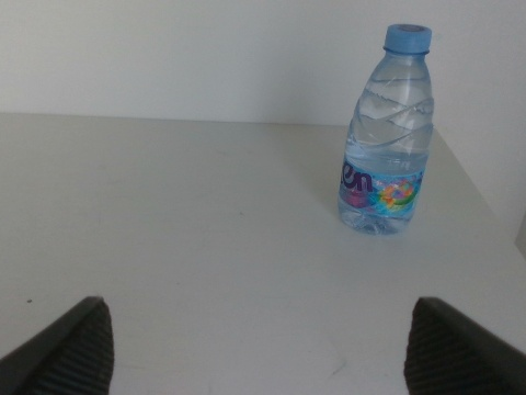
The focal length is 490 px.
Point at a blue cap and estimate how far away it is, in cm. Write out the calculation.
Position in the image: (408, 37)
Edges: (387, 35), (430, 43)
Apparent size = sqrt((430 - 387)**2 + (43 - 35)**2) = 44 px
Actual size ~ 3.0 cm
Depth = focal length * actual size / apparent size = 490 * 3.0 / 44 = 33.4 cm
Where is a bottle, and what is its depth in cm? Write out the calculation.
Position in the image: (391, 127)
Edges: (370, 233), (410, 25)
Apparent size = sqrt((410 - 370)**2 + (233 - 25)**2) = 212 px
Actual size ~ 17.0 cm
Depth = focal length * actual size / apparent size = 490 * 17.0 / 212 = 39.3 cm
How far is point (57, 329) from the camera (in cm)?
9.6
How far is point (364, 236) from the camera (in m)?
0.435
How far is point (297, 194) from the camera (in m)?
0.494
